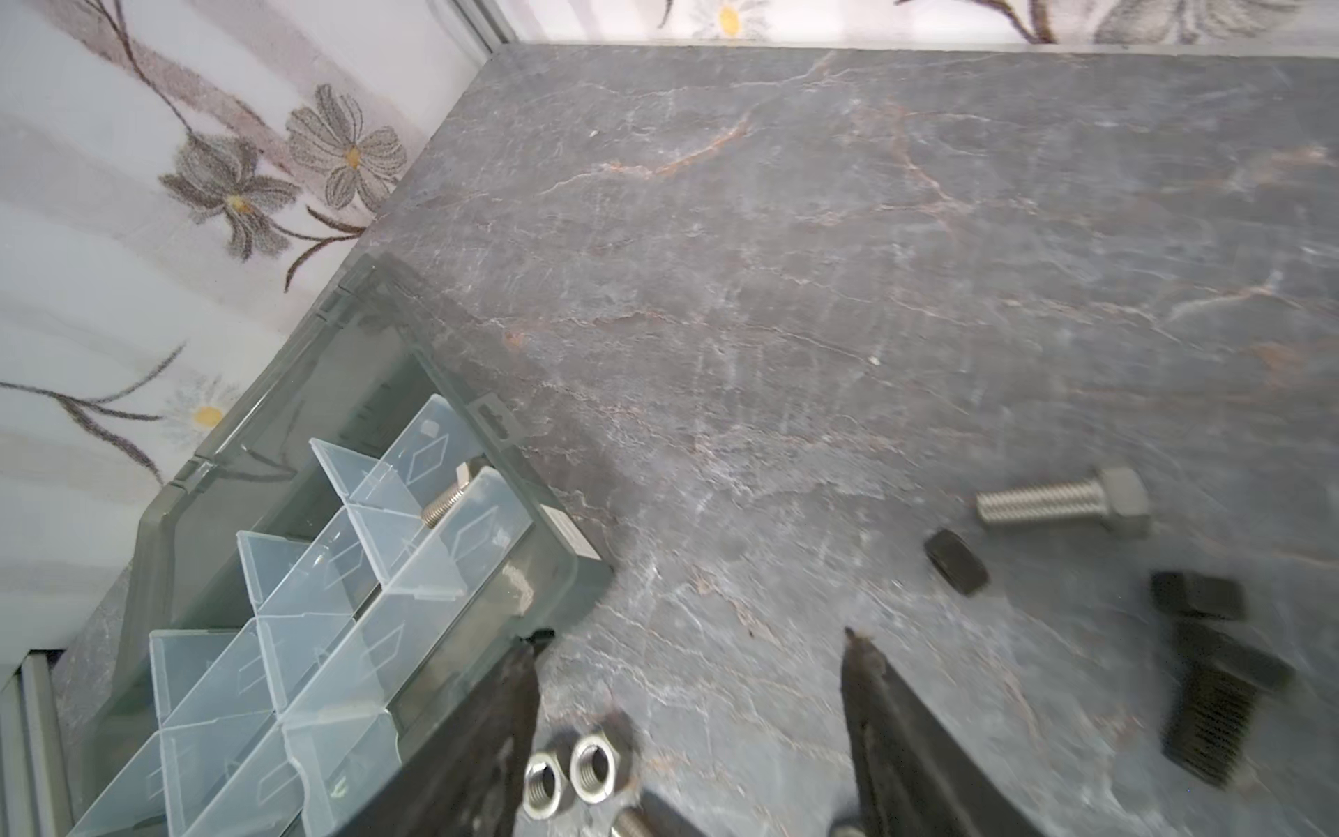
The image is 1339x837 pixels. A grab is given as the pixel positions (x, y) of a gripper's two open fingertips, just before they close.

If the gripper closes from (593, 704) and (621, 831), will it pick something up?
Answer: Yes

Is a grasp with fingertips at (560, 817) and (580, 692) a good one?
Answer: No

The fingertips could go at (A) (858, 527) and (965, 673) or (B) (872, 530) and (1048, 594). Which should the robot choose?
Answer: B

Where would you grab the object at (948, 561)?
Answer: [[919, 596], [985, 534]]

